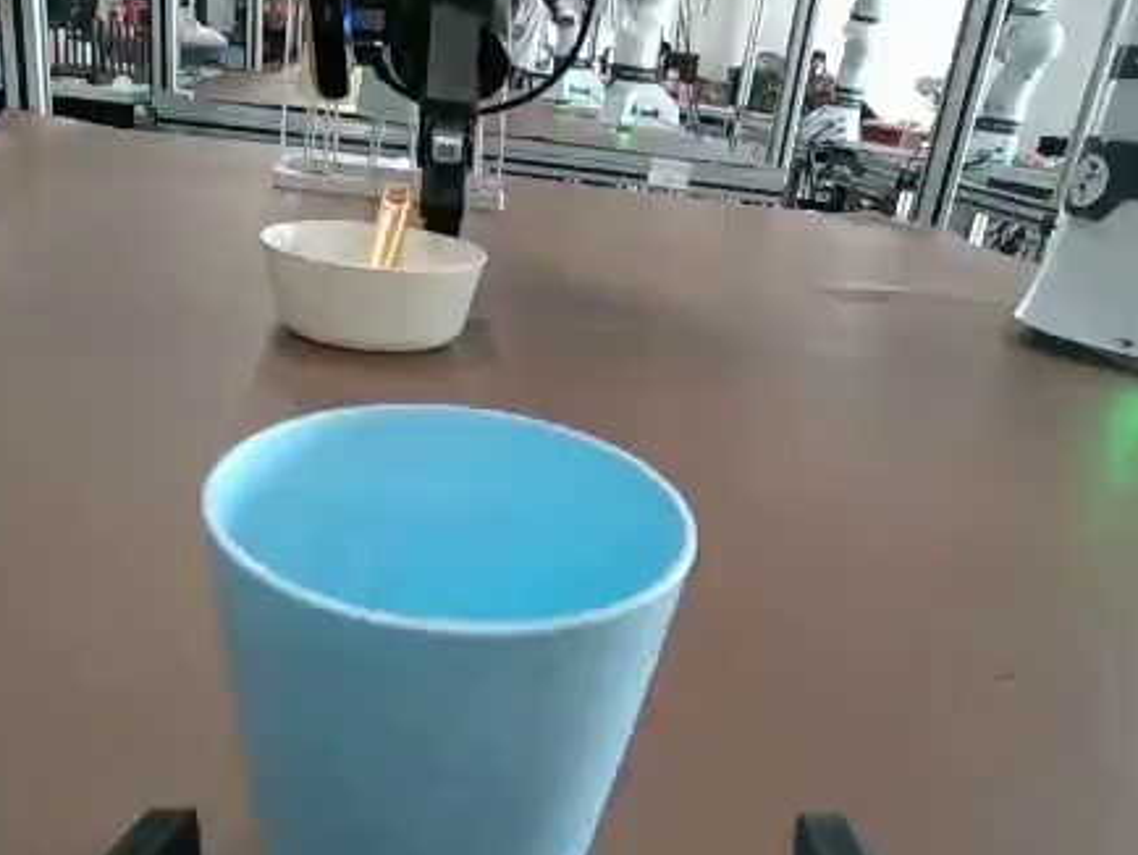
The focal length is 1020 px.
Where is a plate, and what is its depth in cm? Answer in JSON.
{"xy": [376, 284], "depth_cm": 49.6}
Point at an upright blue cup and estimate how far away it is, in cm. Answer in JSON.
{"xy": [447, 688], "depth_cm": 13.2}
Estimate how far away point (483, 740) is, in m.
0.139
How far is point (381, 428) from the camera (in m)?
0.186
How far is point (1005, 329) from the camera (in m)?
0.794
